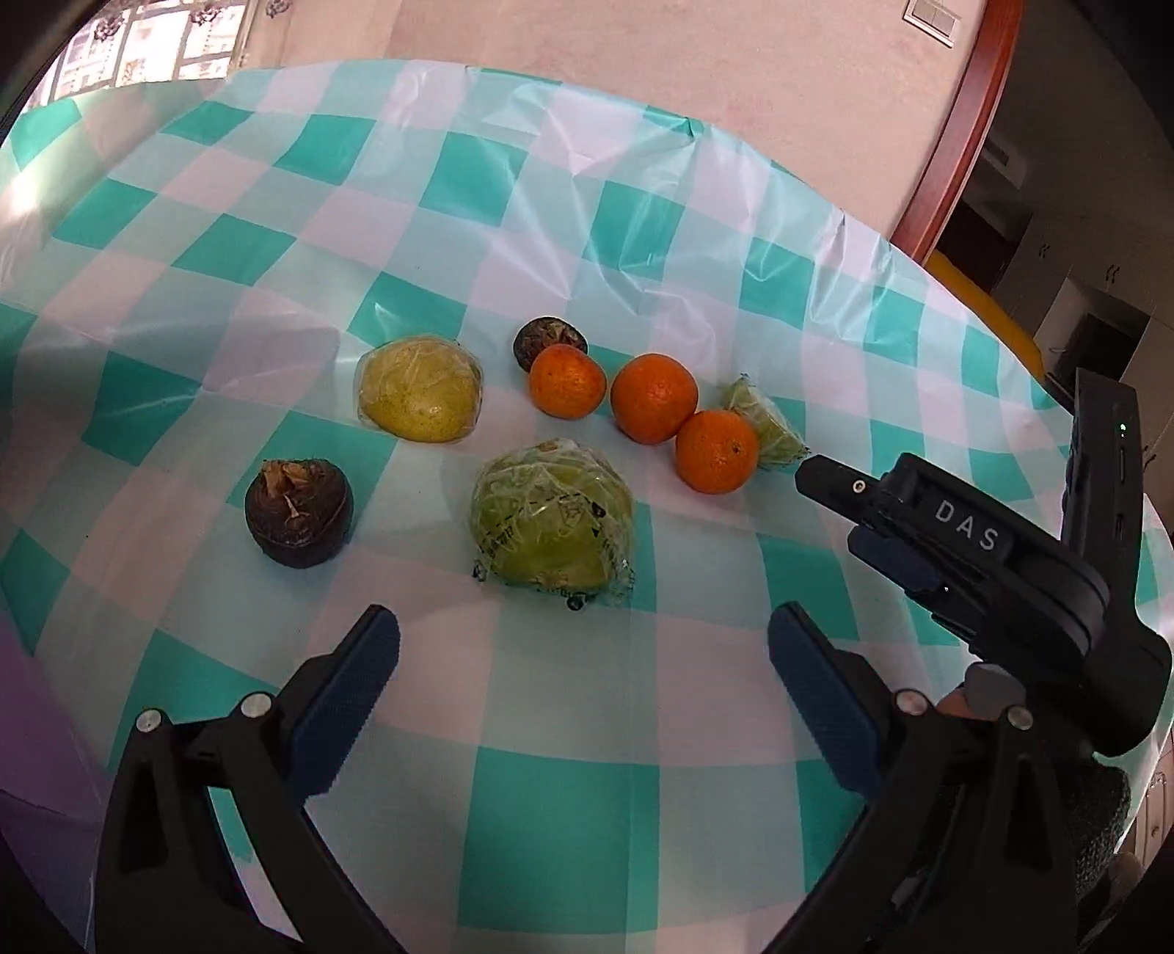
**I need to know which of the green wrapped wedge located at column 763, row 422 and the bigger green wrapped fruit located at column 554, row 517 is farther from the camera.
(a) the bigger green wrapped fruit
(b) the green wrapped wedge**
b

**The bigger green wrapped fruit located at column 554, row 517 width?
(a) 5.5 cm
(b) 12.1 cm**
a

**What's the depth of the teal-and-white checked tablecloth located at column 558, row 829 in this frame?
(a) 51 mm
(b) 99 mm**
b

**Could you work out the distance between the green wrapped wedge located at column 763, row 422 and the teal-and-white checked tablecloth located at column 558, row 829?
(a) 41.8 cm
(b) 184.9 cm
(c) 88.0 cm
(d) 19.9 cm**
d

